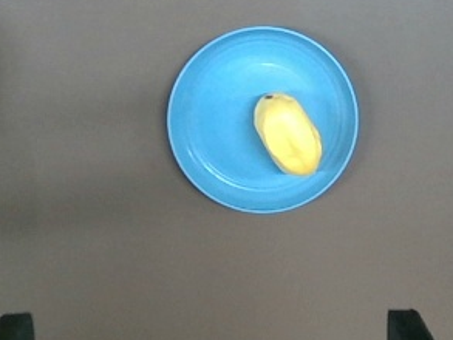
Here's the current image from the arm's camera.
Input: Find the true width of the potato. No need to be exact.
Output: 5cm
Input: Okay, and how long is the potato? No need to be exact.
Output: 9cm
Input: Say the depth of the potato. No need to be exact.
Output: 59cm
